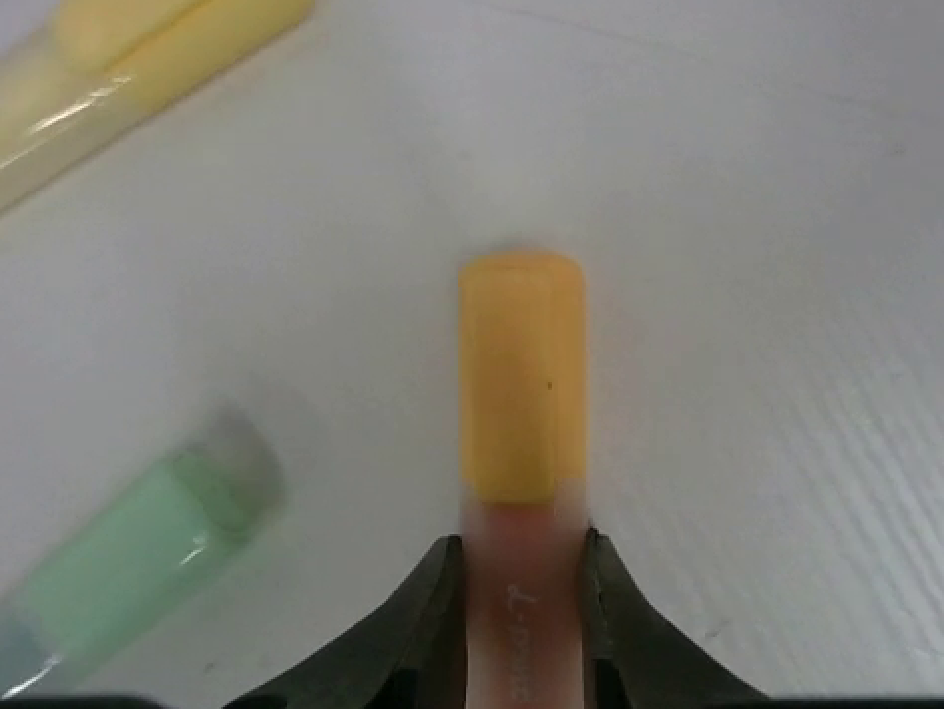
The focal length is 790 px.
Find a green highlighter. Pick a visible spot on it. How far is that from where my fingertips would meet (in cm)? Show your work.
Where the fingertips would meet: at (529, 553), depth ≈ 14.9 cm
Green highlighter: at (192, 510), depth ≈ 14.6 cm
Ahead = object depth - fingertip depth = 14.6 - 14.9 = -0.3 cm
Right of the fingertips ≈ -6.3 cm
Down from the fingertips ≈ -0.8 cm
Total distance = √(ahead² + right² + down²) = √((-0.3)² + (-6.3)² + (-0.8)²) = 6.4 cm
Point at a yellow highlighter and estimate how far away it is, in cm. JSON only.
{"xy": [140, 36], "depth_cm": 14.5}
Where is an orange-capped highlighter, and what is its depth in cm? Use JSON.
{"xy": [520, 297], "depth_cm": 13.5}
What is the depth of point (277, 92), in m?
0.15
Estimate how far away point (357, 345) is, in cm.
15.4
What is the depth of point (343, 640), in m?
0.10
